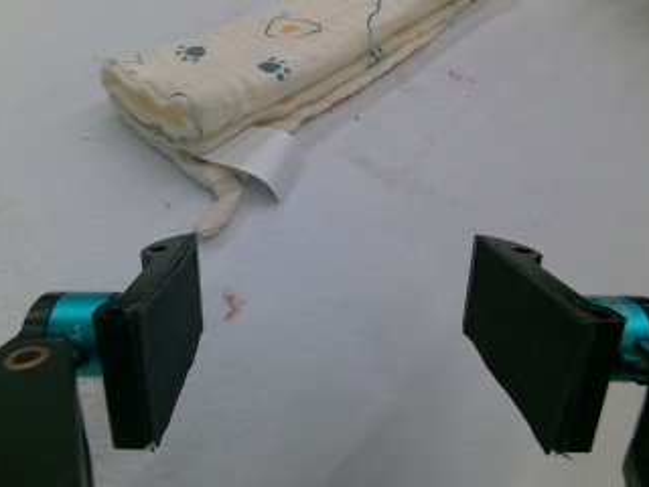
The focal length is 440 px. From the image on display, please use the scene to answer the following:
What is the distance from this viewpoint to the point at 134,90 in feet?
0.58

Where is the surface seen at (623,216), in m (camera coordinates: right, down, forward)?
(0.132, -0.012, 0.204)

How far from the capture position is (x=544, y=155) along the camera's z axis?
22.3cm

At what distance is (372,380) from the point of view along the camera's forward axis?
14.4cm

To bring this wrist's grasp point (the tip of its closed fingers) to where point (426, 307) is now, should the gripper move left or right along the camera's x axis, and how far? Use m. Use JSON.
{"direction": "right", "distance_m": 0.036}

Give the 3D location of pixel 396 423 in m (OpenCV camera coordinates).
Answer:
(0.022, 0.055, 0.137)

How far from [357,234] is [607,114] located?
17.1cm

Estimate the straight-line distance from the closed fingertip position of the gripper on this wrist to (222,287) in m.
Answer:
0.06

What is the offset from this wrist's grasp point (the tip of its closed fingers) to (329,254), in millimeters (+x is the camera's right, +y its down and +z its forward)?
(0, -3, 58)

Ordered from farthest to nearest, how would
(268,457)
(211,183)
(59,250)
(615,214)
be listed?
(615,214) → (211,183) → (59,250) → (268,457)

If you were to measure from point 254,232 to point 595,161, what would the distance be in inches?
6.76

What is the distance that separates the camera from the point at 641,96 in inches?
10.43

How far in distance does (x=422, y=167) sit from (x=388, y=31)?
0.277 feet

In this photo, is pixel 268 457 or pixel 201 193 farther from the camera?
pixel 201 193

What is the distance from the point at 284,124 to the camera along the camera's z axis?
0.21 metres

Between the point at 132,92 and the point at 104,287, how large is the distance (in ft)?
0.28

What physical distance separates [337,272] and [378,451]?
0.207ft

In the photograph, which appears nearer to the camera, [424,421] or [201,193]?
[424,421]

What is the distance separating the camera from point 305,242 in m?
0.17

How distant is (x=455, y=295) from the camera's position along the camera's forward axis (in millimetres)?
168

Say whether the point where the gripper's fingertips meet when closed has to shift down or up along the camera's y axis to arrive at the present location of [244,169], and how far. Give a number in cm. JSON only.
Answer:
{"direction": "up", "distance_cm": 3.8}

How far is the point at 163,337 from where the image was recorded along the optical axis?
0.251 ft

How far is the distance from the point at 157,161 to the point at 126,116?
0.03 m

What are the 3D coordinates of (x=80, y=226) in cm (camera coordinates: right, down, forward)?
(-9.6, -0.7, 16.5)

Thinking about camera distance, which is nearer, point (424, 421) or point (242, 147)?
point (424, 421)

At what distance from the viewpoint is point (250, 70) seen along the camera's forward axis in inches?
7.51

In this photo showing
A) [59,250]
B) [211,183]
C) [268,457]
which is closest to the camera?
[268,457]
